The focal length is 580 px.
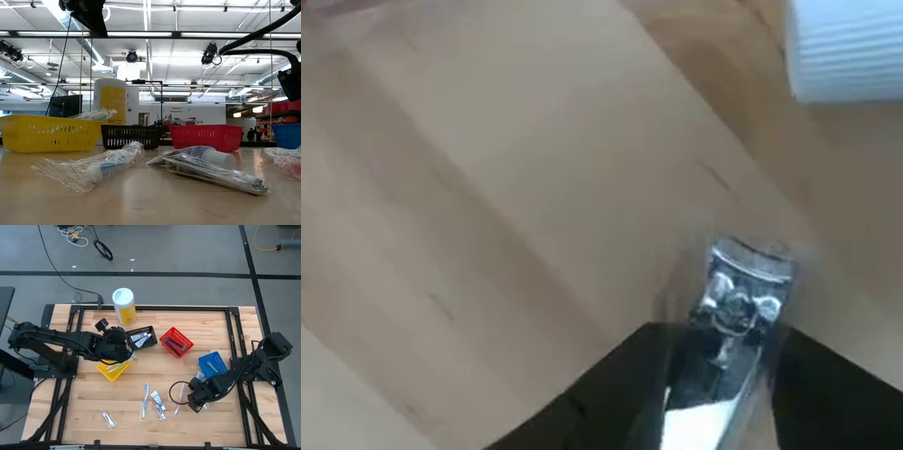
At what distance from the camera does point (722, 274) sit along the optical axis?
0.297 ft

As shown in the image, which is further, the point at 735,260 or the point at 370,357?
the point at 370,357

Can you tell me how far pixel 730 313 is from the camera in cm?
8.9

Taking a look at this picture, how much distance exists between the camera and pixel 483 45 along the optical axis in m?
0.092

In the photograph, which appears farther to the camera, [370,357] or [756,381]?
[370,357]

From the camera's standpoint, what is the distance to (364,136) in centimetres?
10.1

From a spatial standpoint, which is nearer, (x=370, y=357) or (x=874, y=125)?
(x=874, y=125)

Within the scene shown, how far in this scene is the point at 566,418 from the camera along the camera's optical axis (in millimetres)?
67

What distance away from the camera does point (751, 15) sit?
3.26 inches

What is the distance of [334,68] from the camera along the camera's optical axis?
99mm

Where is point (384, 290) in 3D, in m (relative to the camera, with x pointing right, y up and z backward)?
(-0.038, -0.012, -0.109)

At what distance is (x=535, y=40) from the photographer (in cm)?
9.1

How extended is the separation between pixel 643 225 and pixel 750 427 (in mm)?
39

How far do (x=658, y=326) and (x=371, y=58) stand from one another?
6.3 centimetres

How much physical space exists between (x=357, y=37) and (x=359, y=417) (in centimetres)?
7.1

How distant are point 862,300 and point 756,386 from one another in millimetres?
23

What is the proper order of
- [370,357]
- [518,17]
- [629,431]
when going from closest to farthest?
[629,431] < [518,17] < [370,357]

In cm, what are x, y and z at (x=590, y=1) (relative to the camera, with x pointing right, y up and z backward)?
(-0.1, 3.3, -8.7)

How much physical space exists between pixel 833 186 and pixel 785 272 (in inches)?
0.61

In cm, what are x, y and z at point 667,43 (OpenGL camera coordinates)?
(1.0, 2.7, -8.7)

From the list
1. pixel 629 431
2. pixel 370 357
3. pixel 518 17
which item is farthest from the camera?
pixel 370 357

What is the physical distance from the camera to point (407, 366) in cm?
11.3
